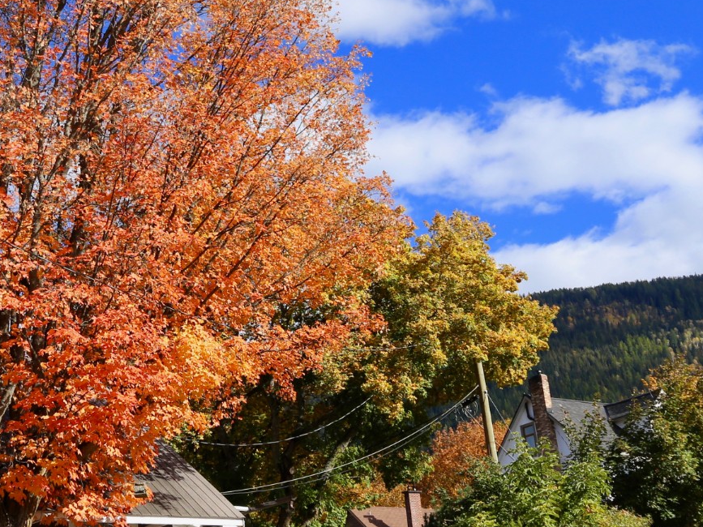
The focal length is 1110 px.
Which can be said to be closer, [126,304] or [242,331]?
[126,304]

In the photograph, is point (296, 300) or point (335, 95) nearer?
point (335, 95)

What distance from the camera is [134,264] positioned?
1487 cm

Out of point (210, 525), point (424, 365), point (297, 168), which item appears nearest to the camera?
point (297, 168)

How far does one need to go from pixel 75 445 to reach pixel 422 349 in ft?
62.6

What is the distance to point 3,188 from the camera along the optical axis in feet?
48.0

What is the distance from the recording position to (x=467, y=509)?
26.8 meters

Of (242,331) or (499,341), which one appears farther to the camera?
(499,341)

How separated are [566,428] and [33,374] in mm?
20503

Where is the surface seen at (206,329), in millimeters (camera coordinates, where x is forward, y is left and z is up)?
(16683, 2199, -993)

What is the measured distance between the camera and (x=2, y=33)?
1507 centimetres

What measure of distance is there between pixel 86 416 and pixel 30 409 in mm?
1503

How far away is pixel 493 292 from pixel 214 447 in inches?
410

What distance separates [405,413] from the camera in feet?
114

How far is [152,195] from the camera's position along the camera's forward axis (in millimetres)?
15378

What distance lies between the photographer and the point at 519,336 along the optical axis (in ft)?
111

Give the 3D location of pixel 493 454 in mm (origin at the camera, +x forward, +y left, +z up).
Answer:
(31721, -3814, -5197)

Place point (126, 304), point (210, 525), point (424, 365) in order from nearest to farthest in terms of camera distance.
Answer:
point (126, 304), point (210, 525), point (424, 365)

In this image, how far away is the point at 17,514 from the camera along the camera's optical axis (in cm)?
1568

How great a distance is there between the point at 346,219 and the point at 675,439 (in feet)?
50.3

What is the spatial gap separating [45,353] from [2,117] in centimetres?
315

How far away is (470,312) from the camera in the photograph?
3350cm

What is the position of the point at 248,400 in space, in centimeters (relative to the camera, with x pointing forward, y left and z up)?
(3585, 335, -436)
